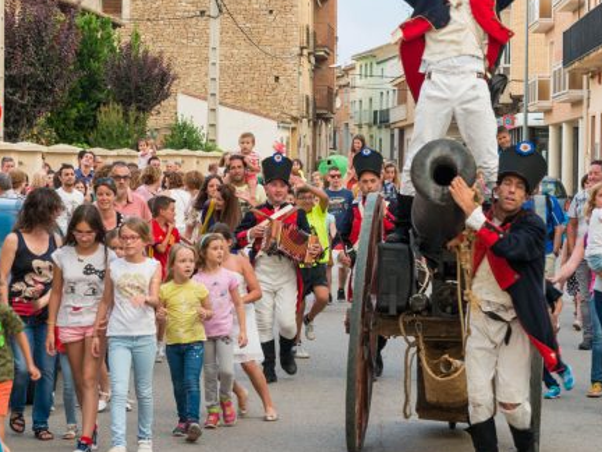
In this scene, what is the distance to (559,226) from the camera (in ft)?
59.7

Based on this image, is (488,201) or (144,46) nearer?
(488,201)

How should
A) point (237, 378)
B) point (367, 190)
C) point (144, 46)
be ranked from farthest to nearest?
1. point (144, 46)
2. point (367, 190)
3. point (237, 378)

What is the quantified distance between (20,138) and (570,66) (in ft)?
65.3

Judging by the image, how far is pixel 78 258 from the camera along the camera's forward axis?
10413 mm

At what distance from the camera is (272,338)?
13.6 meters

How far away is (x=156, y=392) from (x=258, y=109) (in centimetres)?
6143

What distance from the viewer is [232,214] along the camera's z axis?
1412 centimetres

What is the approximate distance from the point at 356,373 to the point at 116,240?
76.3 inches

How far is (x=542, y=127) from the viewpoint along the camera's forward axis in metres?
67.8

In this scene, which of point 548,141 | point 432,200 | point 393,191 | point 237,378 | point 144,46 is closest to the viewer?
point 432,200

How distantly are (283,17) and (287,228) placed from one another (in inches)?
2352

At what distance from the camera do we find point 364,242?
9.48 metres

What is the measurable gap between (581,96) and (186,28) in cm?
2145

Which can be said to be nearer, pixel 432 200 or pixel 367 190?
pixel 432 200

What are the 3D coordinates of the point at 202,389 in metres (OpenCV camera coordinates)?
(-0.82, 1.36, 13.57)

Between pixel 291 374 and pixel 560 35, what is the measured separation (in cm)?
4908

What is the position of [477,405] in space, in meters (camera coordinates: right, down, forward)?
(0.95, 0.96, 8.82)

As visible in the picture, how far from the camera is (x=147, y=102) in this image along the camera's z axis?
171 ft

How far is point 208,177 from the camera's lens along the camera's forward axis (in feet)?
47.9

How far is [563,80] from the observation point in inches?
2238

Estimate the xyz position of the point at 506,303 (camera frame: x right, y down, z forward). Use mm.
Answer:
(1106, 417, 8838)

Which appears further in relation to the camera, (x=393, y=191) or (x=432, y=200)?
(x=393, y=191)
